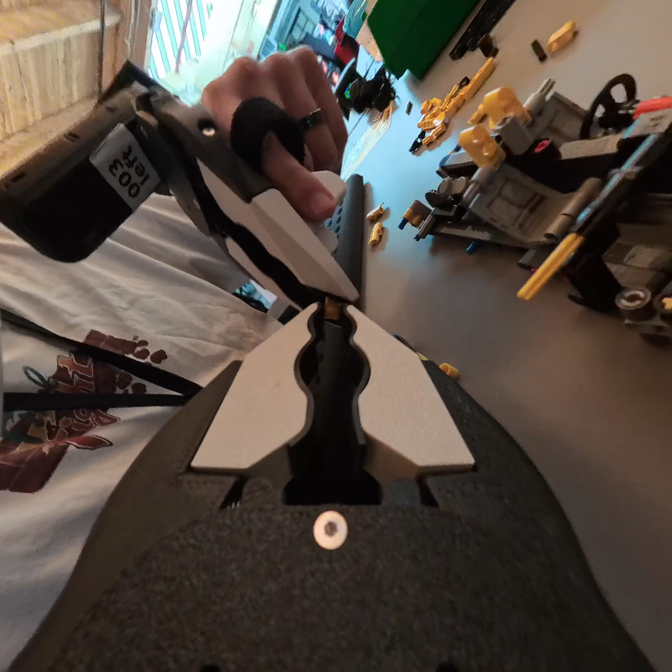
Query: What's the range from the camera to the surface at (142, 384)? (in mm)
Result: 271
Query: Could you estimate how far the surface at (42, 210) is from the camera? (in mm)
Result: 138
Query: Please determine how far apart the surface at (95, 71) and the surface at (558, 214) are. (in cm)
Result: 598.0
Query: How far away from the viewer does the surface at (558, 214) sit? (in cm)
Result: 12.4
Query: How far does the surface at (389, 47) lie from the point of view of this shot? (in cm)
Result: 37.5
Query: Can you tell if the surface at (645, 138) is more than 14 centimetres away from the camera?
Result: No
